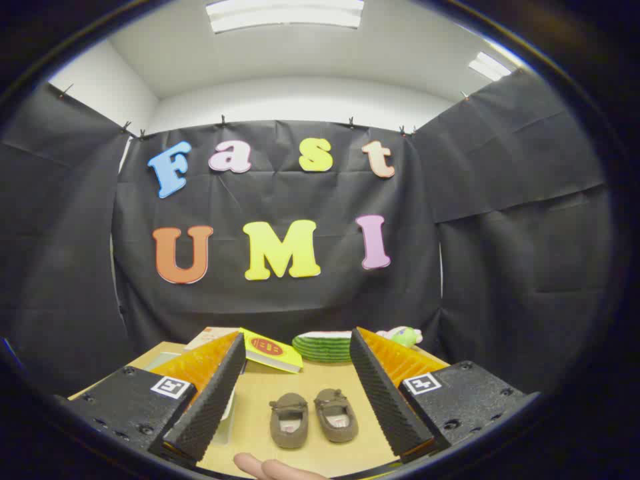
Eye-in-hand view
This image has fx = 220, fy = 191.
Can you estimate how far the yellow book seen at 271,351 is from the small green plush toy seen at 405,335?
The small green plush toy seen at 405,335 and the yellow book seen at 271,351 are 19.6 inches apart.
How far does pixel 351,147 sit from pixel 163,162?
A string stretched from pixel 163,162 to pixel 351,147 would measure 45.6 inches.
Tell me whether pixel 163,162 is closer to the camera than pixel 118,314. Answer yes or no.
no
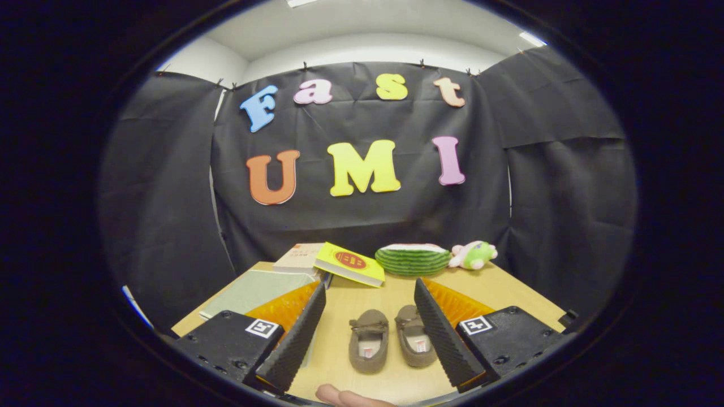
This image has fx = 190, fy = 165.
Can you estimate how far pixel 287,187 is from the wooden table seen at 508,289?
The wooden table seen at 508,289 and pixel 287,187 are 45.5 inches apart.
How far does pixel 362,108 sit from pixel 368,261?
A string stretched from pixel 368,261 to pixel 362,108 would measure 36.4 inches.
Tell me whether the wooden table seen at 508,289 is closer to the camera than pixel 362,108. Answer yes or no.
yes
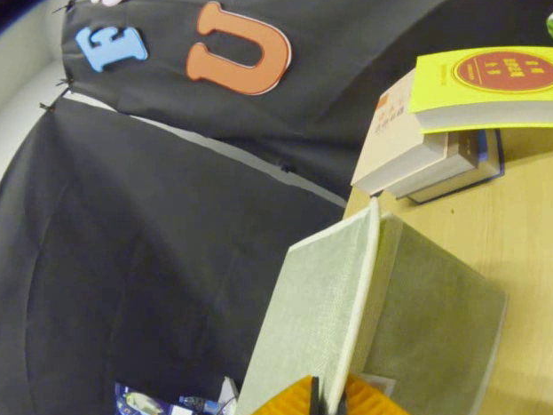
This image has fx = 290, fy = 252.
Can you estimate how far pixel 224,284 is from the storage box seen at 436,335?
The storage box seen at 436,335 and pixel 224,284 are 35.7 inches apart.
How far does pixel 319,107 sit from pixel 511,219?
A string stretched from pixel 511,219 to pixel 319,107 would measure 23.5 inches.
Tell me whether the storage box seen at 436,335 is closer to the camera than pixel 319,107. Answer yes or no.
yes
